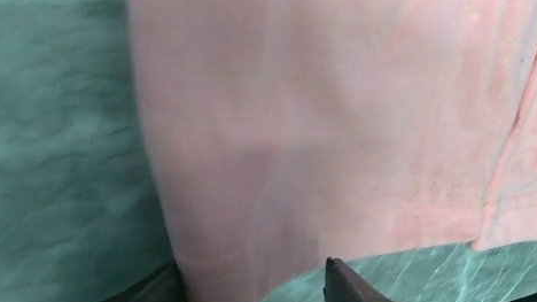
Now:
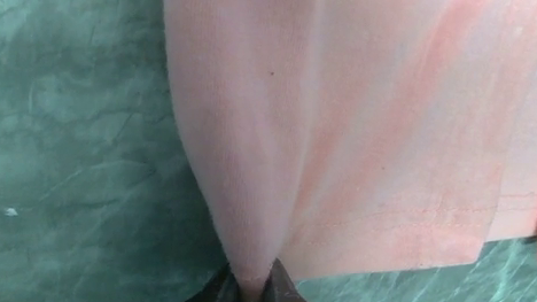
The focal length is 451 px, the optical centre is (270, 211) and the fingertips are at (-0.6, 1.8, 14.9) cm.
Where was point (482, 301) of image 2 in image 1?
out of view
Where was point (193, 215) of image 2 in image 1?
[151, 245]
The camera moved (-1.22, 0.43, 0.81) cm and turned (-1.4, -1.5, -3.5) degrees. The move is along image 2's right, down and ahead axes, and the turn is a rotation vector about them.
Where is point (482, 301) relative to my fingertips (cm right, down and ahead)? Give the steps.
Match in image 1: out of view, so can't triangulate
Depth by eye ≈ 23.7 cm
Right of the camera ≈ 11.3 cm
Down from the camera ≈ 4.7 cm
From the fingertips = (right, down, depth) - fingertips = (11.3, 4.7, 23.7) - (-0.6, 1.8, 14.9) = (11.9, 2.9, 8.8) cm
Between the fingers? no
